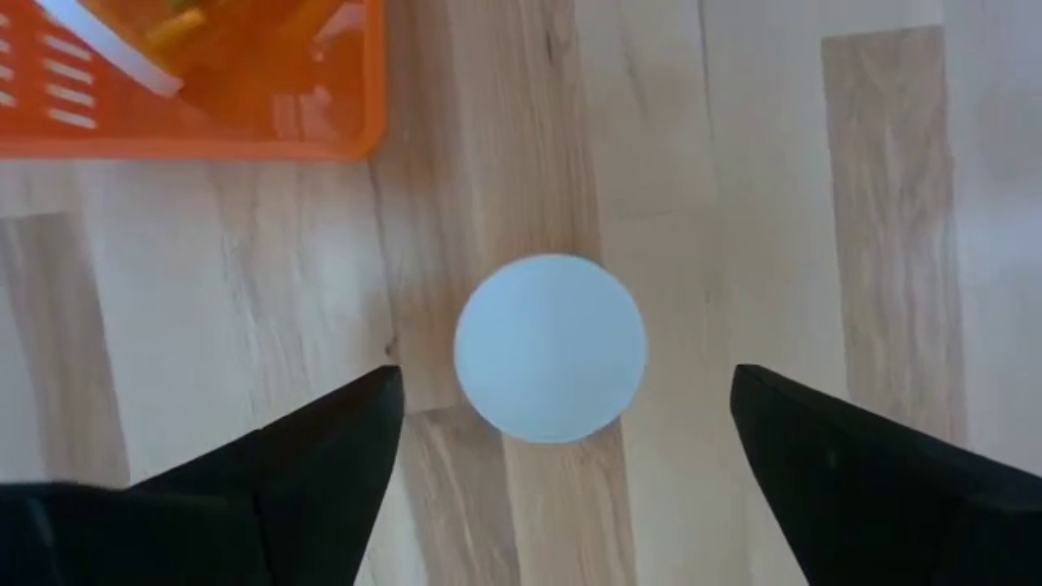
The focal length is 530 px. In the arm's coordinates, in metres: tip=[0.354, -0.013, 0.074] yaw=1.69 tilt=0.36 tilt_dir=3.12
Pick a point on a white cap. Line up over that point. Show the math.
White cap: pixel (547, 345)
Spot straight below the gripper: (565, 379)
Offset right in the picture: about -0.004 m
Offset up in the picture: about 0.008 m
Picture right, in the arm's axes = (cos(yaw), sin(yaw)) = (cos(1.69), sin(1.69)) = (-0.119, 0.993)
Picture up, in the arm's axes = (-sin(yaw), cos(yaw)) = (-0.993, -0.119)
Move = offset right * picture right + offset up * picture up = -0.004 * (-0.119, 0.993) + 0.008 * (-0.993, -0.119) = (-0.007, -0.005) m
Goal = tip + move = (0.354, -0.013) + (-0.007, -0.005) = (0.347, -0.018) m
Length of the move = sqrt((-0.007)^2 + (-0.005)^2) = 0.009 m
Lined up already (within 0.02 m)? 0.009 < 0.02, so yes
